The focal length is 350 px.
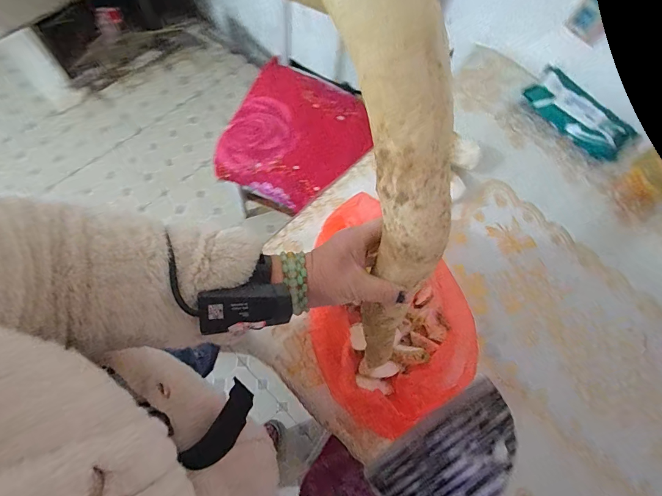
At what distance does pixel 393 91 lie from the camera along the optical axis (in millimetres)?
221

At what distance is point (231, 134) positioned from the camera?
1.024m

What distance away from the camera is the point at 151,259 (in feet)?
0.882

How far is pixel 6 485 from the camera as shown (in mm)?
130

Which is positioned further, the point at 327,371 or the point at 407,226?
the point at 327,371

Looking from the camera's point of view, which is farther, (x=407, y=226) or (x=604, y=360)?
(x=604, y=360)

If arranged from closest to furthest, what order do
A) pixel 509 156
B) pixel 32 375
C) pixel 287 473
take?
pixel 32 375 < pixel 509 156 < pixel 287 473

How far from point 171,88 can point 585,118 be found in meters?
1.560

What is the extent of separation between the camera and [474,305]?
0.588 meters

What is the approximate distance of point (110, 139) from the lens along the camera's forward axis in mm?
1512

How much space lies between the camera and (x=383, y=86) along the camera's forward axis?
220 mm

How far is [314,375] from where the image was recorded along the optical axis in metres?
0.526

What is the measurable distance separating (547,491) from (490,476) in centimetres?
32.6

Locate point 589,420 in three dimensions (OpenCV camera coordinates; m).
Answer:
(0.388, 0.259, 0.533)

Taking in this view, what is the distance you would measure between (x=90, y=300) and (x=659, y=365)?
0.794 m

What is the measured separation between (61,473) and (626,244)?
83.6cm

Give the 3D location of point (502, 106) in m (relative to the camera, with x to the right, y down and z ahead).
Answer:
(0.361, -0.297, 0.744)

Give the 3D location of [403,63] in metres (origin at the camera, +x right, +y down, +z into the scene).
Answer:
(0.042, -0.108, 0.207)

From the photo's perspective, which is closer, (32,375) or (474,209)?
(32,375)

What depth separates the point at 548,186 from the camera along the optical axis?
685 mm

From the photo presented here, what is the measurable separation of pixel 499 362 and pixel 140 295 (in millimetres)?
517

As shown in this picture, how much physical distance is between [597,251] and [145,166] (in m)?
1.568

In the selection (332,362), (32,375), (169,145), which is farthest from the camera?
(169,145)
